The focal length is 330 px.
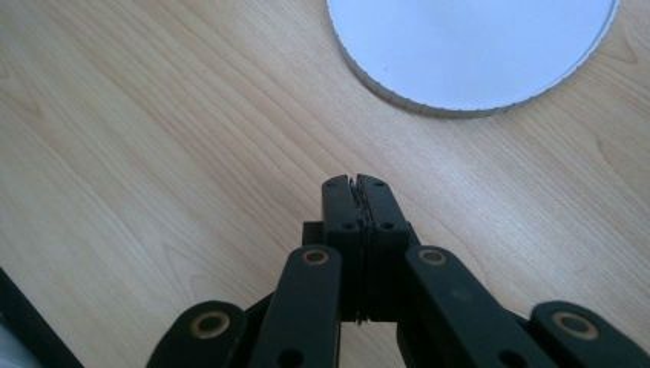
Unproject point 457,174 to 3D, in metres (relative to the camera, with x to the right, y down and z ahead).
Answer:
(0.081, -0.006, 0.203)

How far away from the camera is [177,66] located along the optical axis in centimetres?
23.2

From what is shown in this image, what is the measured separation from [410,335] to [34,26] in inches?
13.11

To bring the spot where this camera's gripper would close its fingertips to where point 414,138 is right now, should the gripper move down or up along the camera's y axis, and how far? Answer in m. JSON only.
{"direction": "up", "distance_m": 0.035}

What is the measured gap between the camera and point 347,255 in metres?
0.082

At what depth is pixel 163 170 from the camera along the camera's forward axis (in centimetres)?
22.9

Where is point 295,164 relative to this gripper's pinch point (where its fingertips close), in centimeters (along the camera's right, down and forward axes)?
(-2.8, -1.9, 10.4)

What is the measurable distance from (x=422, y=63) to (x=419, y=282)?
6.54 inches

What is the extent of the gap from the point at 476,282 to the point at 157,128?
0.230 meters

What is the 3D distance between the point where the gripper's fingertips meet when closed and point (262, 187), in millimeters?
117

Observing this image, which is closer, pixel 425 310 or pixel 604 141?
pixel 425 310

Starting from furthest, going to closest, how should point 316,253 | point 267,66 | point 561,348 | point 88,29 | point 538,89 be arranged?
1. point 88,29
2. point 267,66
3. point 538,89
4. point 316,253
5. point 561,348

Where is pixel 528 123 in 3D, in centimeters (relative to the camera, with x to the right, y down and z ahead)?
(12.3, -3.6, 20.0)

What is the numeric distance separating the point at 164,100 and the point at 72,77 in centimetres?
7.7

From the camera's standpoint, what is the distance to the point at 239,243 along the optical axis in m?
0.218

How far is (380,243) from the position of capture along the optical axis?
0.080 meters

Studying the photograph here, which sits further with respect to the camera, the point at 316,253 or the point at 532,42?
the point at 532,42

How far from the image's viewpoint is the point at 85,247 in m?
0.233

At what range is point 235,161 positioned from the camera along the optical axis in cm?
22.2

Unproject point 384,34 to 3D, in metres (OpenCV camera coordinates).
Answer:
(0.036, -0.091, 0.202)

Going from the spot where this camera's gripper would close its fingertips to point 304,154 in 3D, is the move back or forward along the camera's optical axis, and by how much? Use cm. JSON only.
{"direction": "forward", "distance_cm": 10.4}

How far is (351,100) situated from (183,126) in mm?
117

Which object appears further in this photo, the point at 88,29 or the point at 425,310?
the point at 88,29

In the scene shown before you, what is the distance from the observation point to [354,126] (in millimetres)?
213

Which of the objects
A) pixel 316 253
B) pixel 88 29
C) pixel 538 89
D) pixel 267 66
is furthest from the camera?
pixel 88 29

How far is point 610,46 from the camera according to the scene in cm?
19.7

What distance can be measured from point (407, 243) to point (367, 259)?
0.011 metres
